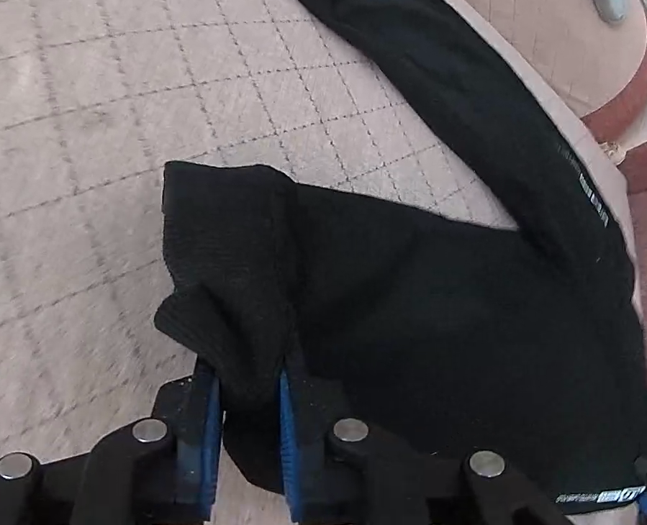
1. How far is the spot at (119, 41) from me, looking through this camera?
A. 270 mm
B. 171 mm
B
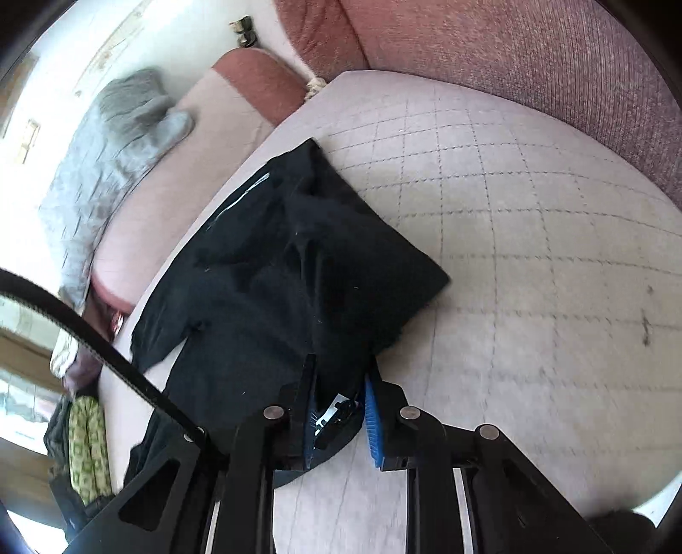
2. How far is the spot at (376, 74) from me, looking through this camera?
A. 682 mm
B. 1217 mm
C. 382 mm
C
